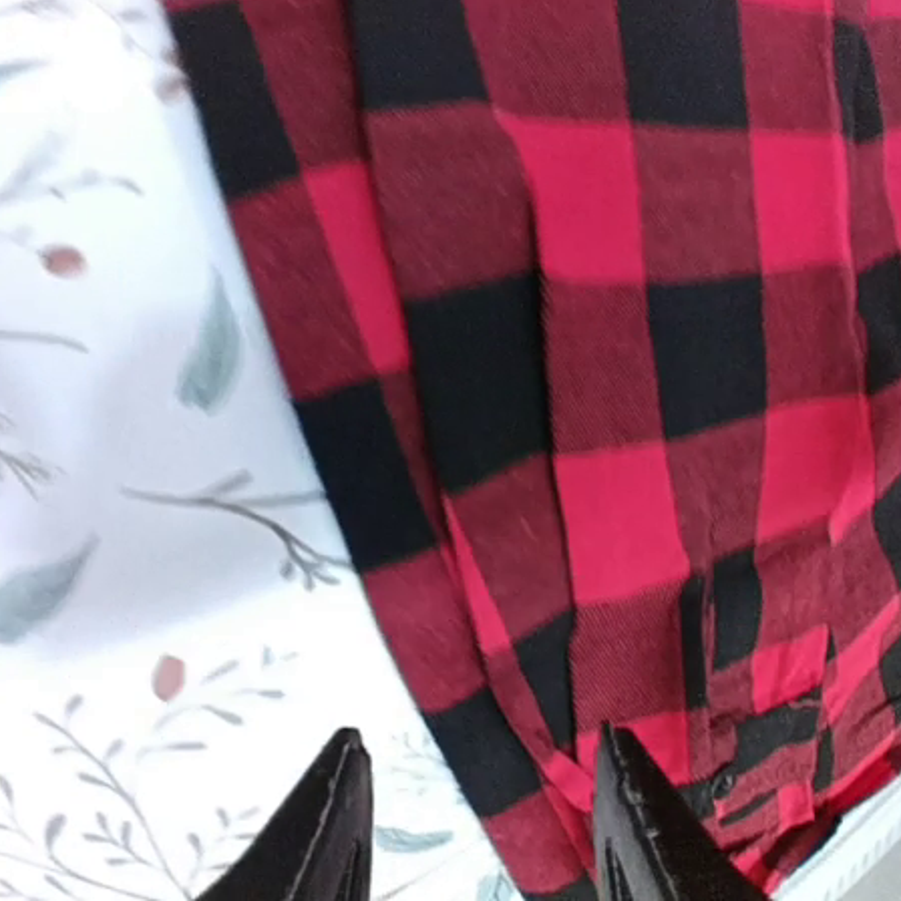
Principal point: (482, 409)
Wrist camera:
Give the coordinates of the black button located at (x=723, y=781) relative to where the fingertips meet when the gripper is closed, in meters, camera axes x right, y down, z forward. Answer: (0.073, 0.062, 0.086)
